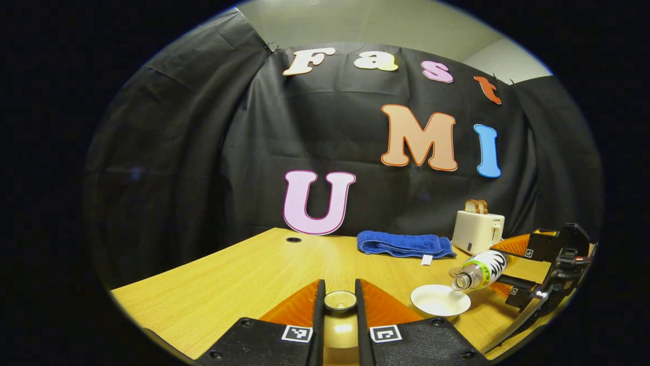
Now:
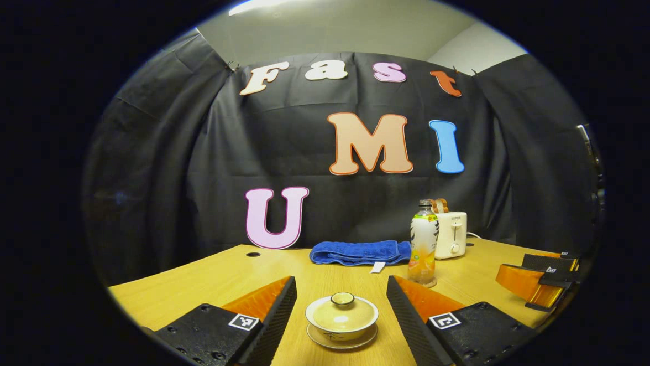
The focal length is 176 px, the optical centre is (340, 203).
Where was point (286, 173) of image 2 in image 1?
[332, 157]
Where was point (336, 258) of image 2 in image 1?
[386, 248]
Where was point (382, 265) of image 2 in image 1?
[430, 258]
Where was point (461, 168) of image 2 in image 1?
[498, 173]
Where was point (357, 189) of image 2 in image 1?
[403, 181]
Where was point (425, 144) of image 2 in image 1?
[470, 146]
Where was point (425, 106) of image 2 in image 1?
[471, 109]
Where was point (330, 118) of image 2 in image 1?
[384, 108]
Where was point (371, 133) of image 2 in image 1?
[423, 129]
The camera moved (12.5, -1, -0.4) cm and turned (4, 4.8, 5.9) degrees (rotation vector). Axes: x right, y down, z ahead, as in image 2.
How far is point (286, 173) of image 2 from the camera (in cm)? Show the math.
Match in image 1: (332, 157)
Lens distortion: too large to triangulate
Estimated depth ≈ 73.1 cm
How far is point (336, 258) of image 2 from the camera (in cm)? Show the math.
Match in image 1: (386, 248)
Lens distortion: too large to triangulate
Estimated depth ≈ 52.1 cm
